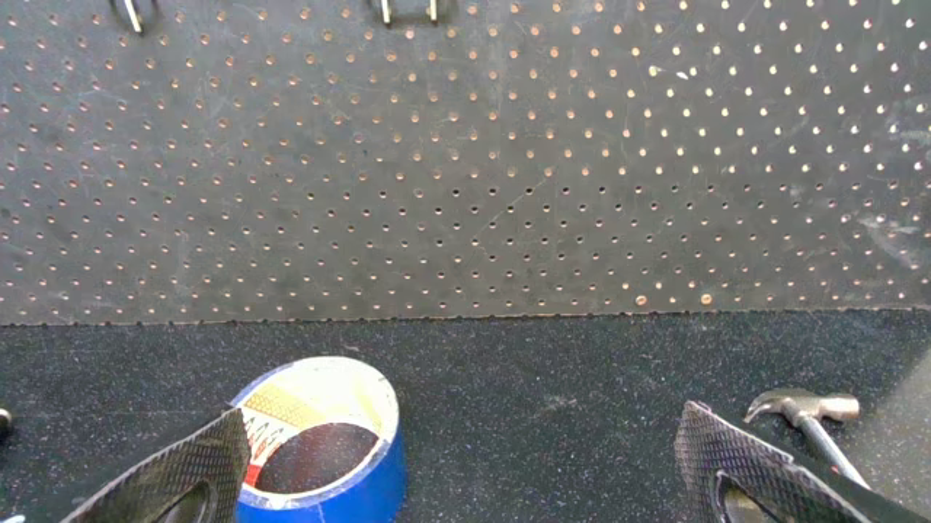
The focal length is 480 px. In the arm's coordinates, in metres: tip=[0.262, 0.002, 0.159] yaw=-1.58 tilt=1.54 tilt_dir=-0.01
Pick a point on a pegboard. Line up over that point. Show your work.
Pegboard: pixel (282, 160)
Where the gripper would land: below the picture
Offset right in the picture ≈ -0.130 m
Offset up in the picture ≈ 0.253 m
Picture right, in the arm's axes = (cos(yaw), sin(yaw)) = (cos(-1.58), sin(-1.58)) = (-0.009, -1.000)
Picture up, in the arm's axes = (-sin(yaw), cos(yaw)) = (1.000, -0.009)
Move = offset right · picture right + offset up · picture up = -0.130 · (-0.009, -1.000) + 0.253 · (1.000, -0.009) = (0.254, 0.128) m
New position = tip + move = (0.262, 0.002) + (0.254, 0.128) = (0.516, 0.130) m
Distance to move = √(0.254² + 0.128²) = 0.284 m
Already lined up (within 0.02 m)? 0.284 ≥ 0.02, so no
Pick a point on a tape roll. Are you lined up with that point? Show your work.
Tape roll: pixel (322, 397)
Where the gripper would land: below the picture
Offset right in the picture ≈ -0.089 m
Offset up in the picture ≈ 0.136 m
Picture right, in the arm's axes = (cos(yaw), sin(yaw)) = (cos(-1.58), sin(-1.58)) = (-0.009, -1.000)
Picture up, in the arm's axes = (-sin(yaw), cos(yaw)) = (1.000, -0.009)
Move = offset right · picture right + offset up · picture up = -0.089 · (-0.009, -1.000) + 0.136 · (1.000, -0.009) = (0.137, 0.088) m
New position = tip + move = (0.262, 0.002) + (0.137, 0.088) = (0.399, 0.090) m
Distance to move = √(0.137² + 0.088²) = 0.163 m
Lined up (within 0.02 m)? 0.163 ≥ 0.02, so no
